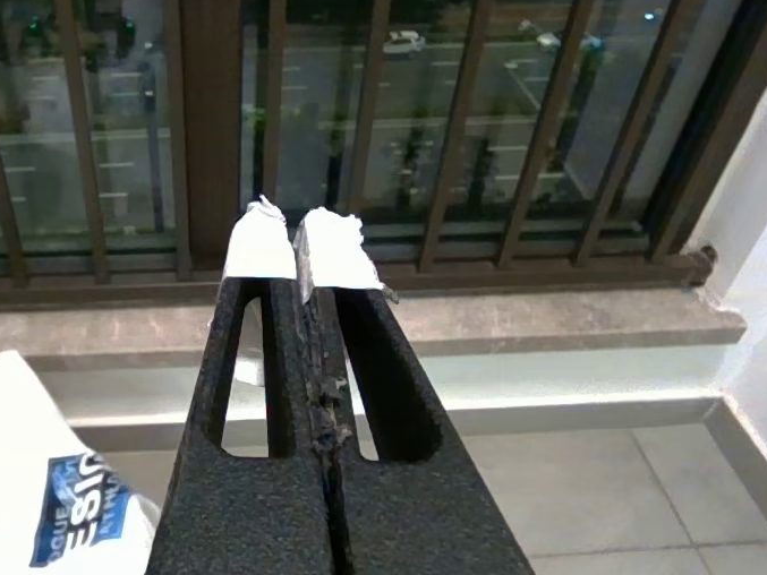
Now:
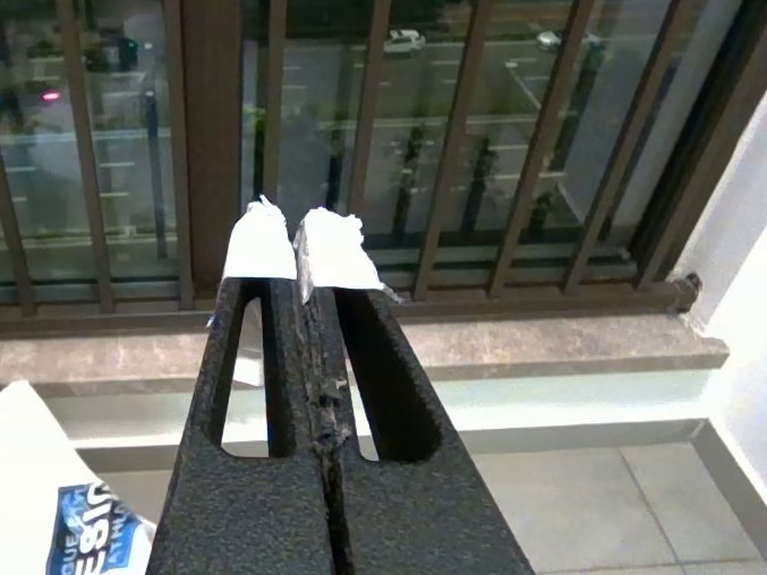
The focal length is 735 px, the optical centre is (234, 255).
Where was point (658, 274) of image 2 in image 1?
[672, 247]
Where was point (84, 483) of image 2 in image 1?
[76, 454]
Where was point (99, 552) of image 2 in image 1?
[90, 524]
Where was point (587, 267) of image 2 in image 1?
[598, 241]
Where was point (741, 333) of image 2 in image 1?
[757, 308]
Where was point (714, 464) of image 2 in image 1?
[728, 445]
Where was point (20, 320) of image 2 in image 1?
[12, 292]
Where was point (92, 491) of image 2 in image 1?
[84, 462]
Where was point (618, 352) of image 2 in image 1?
[630, 326]
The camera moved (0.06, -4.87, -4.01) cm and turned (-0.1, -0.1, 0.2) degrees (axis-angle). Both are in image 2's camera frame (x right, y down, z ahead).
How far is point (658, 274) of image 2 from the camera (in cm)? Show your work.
Match in image 1: (672, 247)
Lens distortion: small
With the camera's turn undone = (672, 247) rotated by (0.1, 0.1, -0.2) degrees = (674, 244)
Disparity in y = 244 - 274 = -30 px
Pixels from centre = 244 - 255 = -11 px
Depth = (focal length · move down - pixels from centre · move ahead) / disparity = (735 · (-4.87) - (-11) · (-4.01)) / (-30) = (-3579.45 - 44.11) / (-30) = -3623.56 / (-30) = 120.8 cm
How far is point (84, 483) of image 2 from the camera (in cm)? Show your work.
Match in image 1: (76, 454)
Lens distortion: small
With the camera's turn undone = (76, 454) rotated by (0.1, 0.1, -0.2) degrees = (78, 453)
Disparity in y = 453 - 483 = -30 px
Pixels from centre = 453 - 255 = 198 px
Depth = (focal length · move down - pixels from centre · move ahead) / disparity = (735 · (-4.87) - 198 · (-4.01)) / (-30) = (-3579.45 - (-793.98)) / (-30) = -2785.47 / (-30) = 92.8 cm
